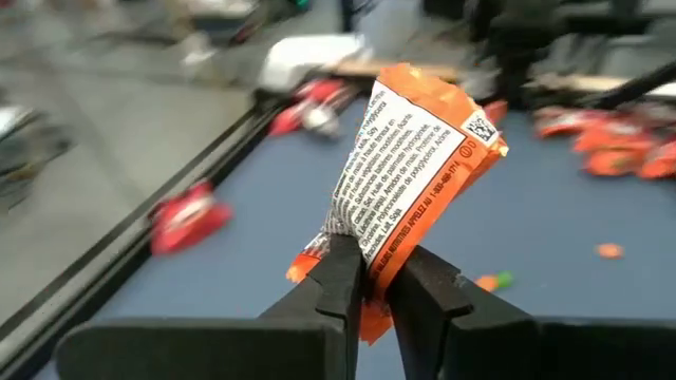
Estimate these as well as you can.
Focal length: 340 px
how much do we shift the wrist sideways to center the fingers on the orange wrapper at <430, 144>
right 0.5 in

